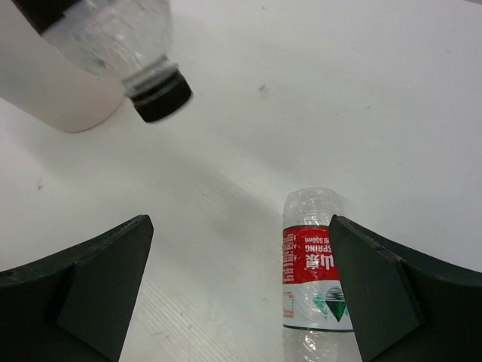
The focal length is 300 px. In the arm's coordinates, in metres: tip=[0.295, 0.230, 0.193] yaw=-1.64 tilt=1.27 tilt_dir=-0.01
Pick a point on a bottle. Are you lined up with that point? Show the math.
Bottle: at (318, 335)
Spot straight below the gripper: (275, 268)
Offset right in the image ≈ 0.037 m
Offset up in the image ≈ -0.061 m
Image right, in the arm's axes = (cos(yaw), sin(yaw)) = (cos(-1.64), sin(-1.64)) = (-0.069, -0.998)
Image up, in the arm's axes = (-sin(yaw), cos(yaw)) = (0.998, -0.069)
Move = offset right × image right + offset up × image up = 0.037 × (-0.069, -0.998) + (-0.061) × (0.998, -0.069) = (-0.063, -0.033) m
Target = tip + move = (0.295, 0.230) + (-0.063, -0.033) = (0.232, 0.197) m
Distance to move = √((-0.063)² + (-0.033)²) = 0.071 m
Lined up (within 0.02 m)? 0.071 ≥ 0.02, so no
